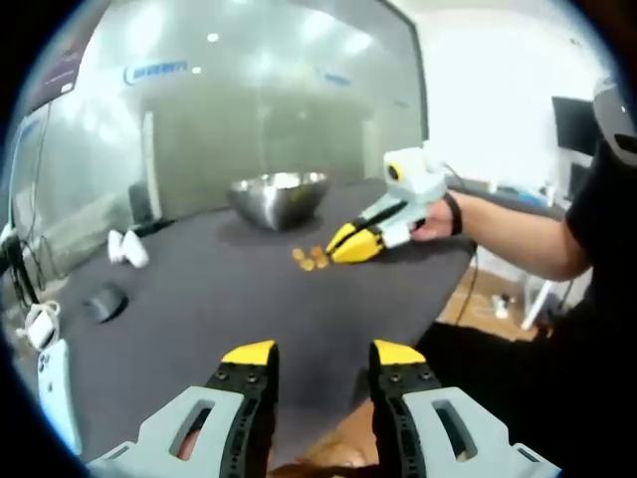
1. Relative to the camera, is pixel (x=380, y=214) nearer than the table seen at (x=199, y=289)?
no
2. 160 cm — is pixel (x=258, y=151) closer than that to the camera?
yes
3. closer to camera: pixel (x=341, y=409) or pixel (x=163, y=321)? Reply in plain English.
Pixel (x=341, y=409) is nearer the lens.
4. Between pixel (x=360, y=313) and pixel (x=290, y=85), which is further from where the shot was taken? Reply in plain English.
Pixel (x=290, y=85) is further away.
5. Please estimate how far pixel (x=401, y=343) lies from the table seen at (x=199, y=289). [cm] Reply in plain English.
It's about 22.6 cm.
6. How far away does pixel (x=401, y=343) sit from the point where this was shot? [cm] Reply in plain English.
Looks like 14.8 cm.
